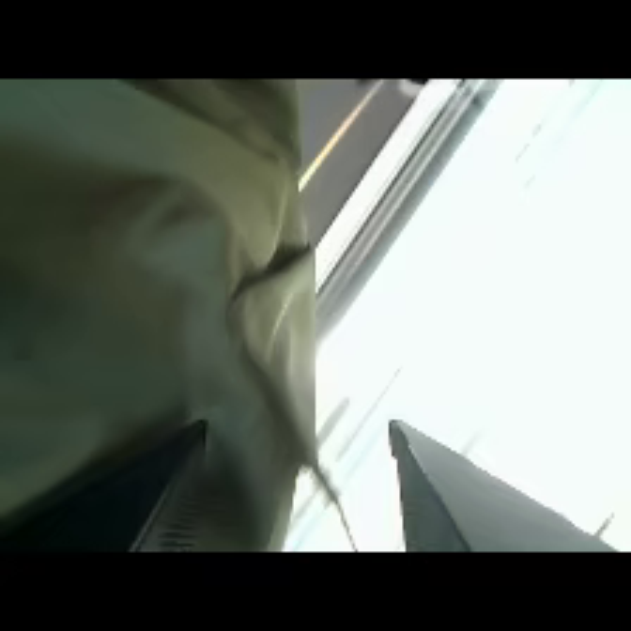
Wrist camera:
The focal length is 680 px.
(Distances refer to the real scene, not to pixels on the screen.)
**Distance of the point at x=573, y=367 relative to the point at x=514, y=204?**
4.5 inches

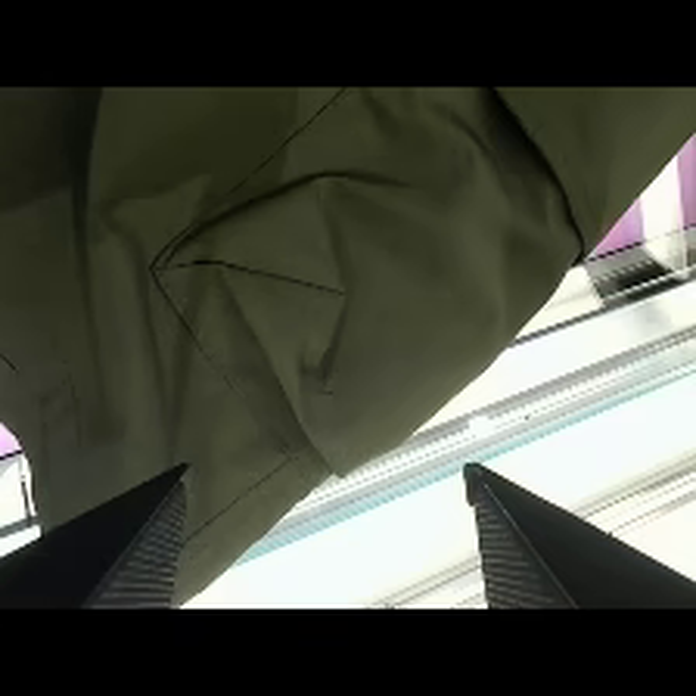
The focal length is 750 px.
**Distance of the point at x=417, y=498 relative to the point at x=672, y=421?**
6.2 inches

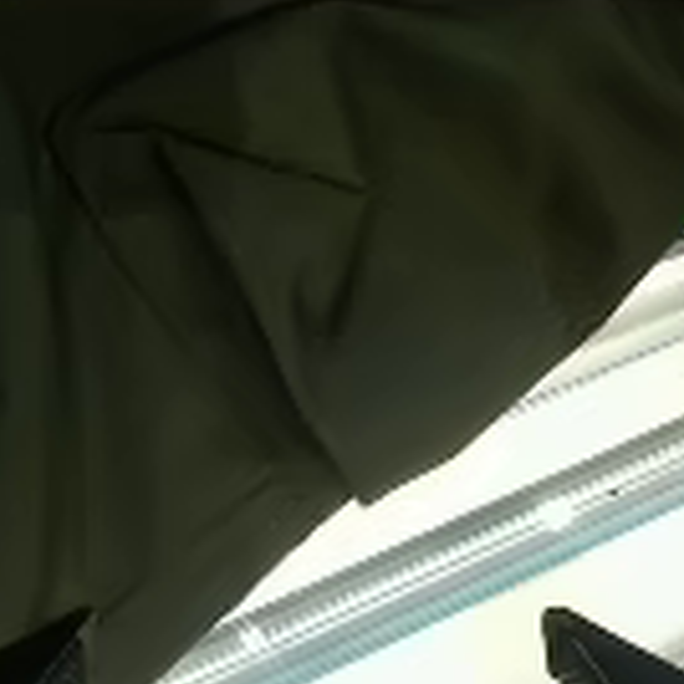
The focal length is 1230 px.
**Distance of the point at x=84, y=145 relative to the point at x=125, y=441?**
2.9 inches

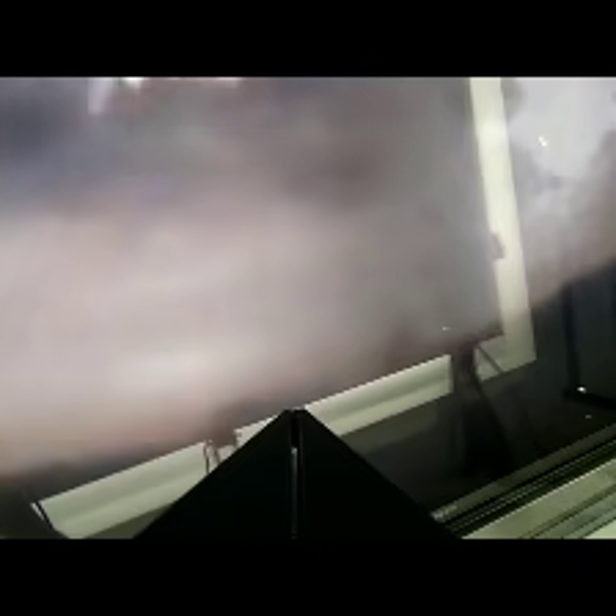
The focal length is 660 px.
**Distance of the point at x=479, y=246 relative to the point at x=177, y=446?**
10.0 inches

